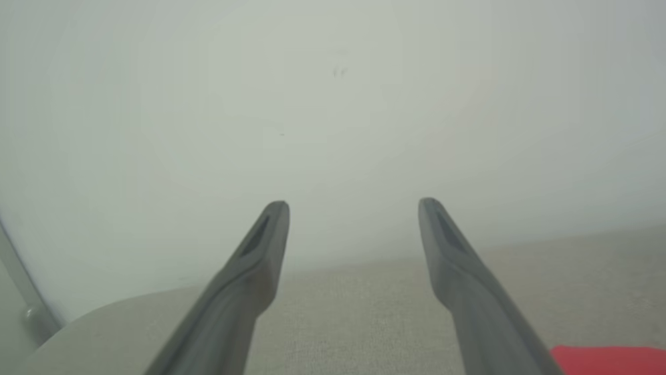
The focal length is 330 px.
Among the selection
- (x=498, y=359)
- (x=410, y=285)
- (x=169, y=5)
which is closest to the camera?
(x=498, y=359)

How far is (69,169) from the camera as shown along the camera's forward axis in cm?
60.9

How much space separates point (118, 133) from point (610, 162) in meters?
0.894

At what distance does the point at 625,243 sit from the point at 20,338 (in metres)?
1.041

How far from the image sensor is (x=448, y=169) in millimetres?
578

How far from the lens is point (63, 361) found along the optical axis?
36.5 cm

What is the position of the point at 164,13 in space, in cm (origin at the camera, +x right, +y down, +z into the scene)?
(-26.0, -26.9, 52.0)

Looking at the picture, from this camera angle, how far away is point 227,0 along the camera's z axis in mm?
510

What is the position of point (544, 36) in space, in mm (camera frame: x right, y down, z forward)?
(350, -252, 498)

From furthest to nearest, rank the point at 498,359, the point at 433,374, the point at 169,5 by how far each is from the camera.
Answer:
1. the point at 169,5
2. the point at 433,374
3. the point at 498,359

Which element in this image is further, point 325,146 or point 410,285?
point 325,146

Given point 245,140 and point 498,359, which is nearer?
point 498,359

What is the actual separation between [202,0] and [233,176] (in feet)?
0.928

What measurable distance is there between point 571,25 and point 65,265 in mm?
1030

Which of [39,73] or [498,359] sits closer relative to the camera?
[498,359]

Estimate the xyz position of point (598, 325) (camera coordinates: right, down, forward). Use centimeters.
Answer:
(24.4, 12.8, 27.0)

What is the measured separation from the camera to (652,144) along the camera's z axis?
544 mm

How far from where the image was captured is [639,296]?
29.2cm

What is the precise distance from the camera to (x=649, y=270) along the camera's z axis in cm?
32.8

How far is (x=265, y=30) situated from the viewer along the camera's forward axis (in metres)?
0.521

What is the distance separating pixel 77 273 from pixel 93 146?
0.275 metres

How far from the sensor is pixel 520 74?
1.705 feet

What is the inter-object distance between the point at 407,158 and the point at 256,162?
0.267 meters
